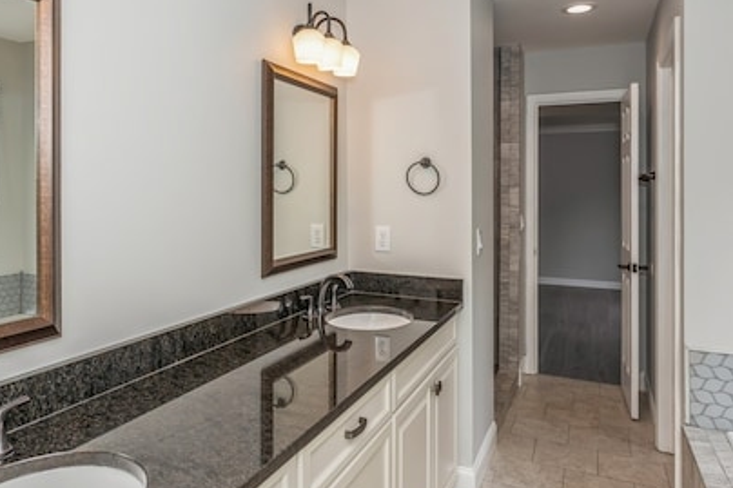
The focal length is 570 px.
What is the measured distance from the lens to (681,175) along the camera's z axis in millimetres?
2372

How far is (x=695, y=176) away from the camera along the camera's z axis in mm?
2304

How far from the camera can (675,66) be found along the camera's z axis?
8.05ft

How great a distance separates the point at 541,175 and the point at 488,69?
18.5 feet

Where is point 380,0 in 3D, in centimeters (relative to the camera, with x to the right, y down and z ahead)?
(6, -117, 269)

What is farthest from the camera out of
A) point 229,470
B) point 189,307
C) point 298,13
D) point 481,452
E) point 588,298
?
point 588,298

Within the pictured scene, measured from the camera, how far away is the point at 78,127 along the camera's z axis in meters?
1.30

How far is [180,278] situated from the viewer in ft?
5.54

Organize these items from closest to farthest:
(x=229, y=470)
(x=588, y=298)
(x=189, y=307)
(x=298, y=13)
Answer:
(x=229, y=470)
(x=189, y=307)
(x=298, y=13)
(x=588, y=298)

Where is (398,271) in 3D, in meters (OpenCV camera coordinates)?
(0.14, 0.12, 2.78)

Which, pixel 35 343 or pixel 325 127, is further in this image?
pixel 325 127

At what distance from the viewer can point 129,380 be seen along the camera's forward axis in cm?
147

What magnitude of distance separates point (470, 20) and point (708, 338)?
160 centimetres

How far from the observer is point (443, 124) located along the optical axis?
263 cm

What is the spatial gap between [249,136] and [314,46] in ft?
1.58

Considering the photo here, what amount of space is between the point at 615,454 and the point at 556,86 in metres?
2.51

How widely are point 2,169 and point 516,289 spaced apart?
353cm

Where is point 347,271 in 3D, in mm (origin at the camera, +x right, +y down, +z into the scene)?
(-102, 128, 2835)

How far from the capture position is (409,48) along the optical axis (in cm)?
266

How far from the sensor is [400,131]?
8.90 ft

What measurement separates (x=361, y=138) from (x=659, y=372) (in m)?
2.05

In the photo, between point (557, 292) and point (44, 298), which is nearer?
point (44, 298)

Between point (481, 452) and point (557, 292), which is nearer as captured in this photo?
point (481, 452)
